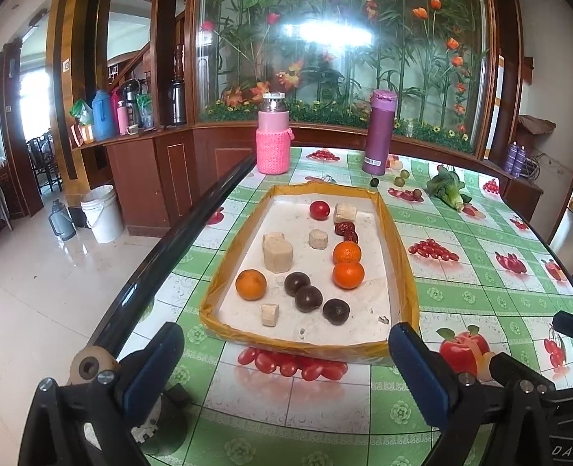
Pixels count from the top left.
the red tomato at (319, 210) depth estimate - 383 mm
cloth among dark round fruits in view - no
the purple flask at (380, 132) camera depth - 549 mm
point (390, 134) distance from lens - 552 mm
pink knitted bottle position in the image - (273, 138)
